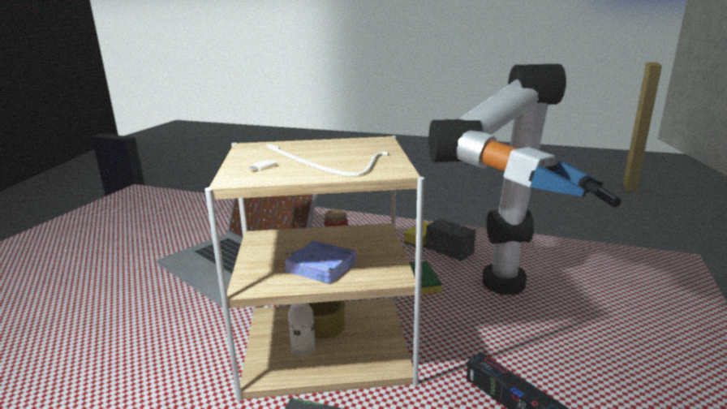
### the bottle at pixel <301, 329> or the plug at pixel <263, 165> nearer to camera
The plug.

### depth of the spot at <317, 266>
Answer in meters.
0.822 m.

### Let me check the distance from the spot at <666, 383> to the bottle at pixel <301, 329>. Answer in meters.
0.663 m.

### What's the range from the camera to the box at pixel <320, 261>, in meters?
0.837 m.

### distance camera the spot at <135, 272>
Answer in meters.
1.280 m.

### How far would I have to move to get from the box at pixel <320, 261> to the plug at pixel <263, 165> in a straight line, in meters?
0.191 m.

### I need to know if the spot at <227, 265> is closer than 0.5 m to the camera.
No.

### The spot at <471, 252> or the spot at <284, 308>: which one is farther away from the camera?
The spot at <471, 252>.

